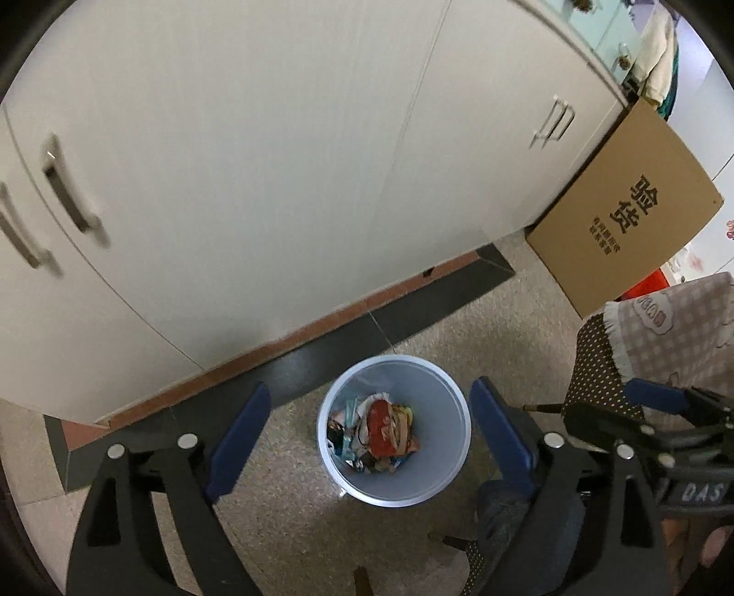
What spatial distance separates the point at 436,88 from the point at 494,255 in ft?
2.744

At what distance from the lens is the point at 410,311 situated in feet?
2.621

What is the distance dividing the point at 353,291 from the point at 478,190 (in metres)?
0.355

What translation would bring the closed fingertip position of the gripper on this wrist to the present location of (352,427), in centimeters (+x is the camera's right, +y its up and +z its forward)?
(-3.7, -22.9, 44.5)

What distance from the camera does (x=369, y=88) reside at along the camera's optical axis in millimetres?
209

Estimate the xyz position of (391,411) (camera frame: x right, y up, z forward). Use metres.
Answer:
(0.047, -0.224, 0.573)

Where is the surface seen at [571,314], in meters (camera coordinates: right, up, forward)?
(0.829, -0.033, 0.941)

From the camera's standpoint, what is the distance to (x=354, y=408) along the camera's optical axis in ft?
1.936

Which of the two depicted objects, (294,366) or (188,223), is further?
(294,366)

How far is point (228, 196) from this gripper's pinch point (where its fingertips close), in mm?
228

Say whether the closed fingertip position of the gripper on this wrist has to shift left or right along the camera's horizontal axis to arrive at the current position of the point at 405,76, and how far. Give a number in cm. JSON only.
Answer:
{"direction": "right", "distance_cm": 3.7}

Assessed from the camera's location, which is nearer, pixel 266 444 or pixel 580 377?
pixel 580 377

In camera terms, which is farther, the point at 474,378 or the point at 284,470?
the point at 474,378

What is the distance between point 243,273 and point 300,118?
225mm

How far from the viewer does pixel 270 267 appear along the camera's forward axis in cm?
38.7

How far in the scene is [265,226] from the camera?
309 mm

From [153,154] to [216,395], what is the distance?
594 millimetres

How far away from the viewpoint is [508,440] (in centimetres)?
7.6

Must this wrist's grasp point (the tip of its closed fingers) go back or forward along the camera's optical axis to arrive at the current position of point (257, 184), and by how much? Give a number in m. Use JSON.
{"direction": "forward", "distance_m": 0.119}

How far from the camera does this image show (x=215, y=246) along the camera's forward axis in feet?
0.936

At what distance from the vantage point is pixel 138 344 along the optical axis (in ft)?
1.079

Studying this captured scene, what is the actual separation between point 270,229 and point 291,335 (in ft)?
1.299

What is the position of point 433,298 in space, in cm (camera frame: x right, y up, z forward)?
(19.2, 2.4, 83.4)

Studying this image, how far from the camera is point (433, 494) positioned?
35.5 cm

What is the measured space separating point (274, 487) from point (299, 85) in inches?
28.25

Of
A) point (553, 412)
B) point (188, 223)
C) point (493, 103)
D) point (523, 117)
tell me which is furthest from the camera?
point (553, 412)

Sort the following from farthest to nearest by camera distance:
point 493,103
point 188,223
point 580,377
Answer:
point 580,377
point 493,103
point 188,223
